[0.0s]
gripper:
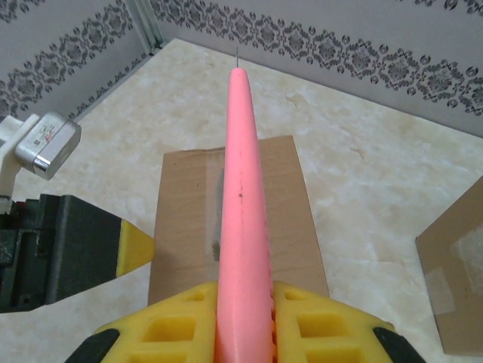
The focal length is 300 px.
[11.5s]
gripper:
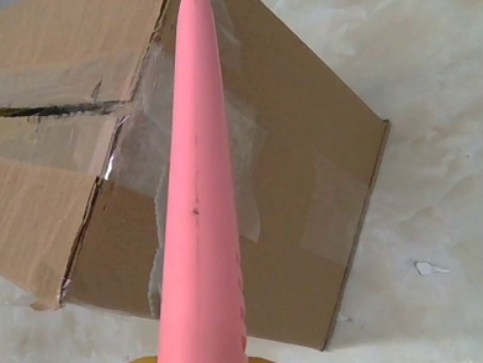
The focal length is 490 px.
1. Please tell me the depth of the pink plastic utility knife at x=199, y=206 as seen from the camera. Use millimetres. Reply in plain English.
Looks like 84mm.
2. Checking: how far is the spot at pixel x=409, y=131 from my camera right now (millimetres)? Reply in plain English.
Depth: 275mm.
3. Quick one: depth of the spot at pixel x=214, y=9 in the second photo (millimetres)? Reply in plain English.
About 172mm from the camera.
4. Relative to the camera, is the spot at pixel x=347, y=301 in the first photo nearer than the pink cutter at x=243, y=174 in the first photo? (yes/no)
no
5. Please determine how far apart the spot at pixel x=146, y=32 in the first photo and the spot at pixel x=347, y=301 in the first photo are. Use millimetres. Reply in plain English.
Just about 722mm.
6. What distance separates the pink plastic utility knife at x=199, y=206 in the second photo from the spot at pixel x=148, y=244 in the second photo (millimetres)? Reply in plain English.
84mm or so.
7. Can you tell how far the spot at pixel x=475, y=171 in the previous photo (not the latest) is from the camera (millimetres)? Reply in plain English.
426mm or so.
